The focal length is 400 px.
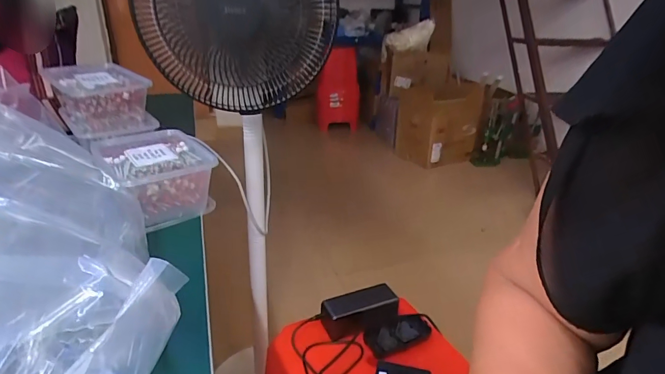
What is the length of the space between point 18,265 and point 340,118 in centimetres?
250.7

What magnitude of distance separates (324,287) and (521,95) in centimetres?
171.1

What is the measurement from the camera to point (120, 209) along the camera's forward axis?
383 millimetres

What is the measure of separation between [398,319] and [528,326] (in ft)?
1.473

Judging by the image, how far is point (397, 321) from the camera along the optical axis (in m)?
0.694

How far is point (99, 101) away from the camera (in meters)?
0.600

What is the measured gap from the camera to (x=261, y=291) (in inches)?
36.73

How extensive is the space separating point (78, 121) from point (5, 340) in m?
0.437

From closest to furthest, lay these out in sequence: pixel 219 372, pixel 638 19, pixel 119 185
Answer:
1. pixel 638 19
2. pixel 119 185
3. pixel 219 372

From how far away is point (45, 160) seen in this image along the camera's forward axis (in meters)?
0.395

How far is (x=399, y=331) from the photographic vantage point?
0.679m

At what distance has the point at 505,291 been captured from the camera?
0.961 ft

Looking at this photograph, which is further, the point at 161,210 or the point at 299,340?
the point at 299,340

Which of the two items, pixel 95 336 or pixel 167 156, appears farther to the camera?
pixel 167 156

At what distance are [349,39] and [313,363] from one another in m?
2.110

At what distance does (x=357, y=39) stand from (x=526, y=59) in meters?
1.054

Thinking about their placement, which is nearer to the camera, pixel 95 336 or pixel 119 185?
pixel 95 336

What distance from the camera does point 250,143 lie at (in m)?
0.788

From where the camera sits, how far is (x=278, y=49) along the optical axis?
3.378 ft

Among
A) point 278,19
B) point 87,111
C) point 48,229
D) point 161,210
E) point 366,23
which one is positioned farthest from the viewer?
point 366,23

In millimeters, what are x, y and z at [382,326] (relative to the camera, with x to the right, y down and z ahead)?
(85, 238, 690)

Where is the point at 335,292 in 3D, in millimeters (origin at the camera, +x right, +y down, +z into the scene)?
(13, 505, 1937)

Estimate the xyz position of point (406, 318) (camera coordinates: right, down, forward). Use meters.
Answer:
(0.127, 0.228, 0.698)
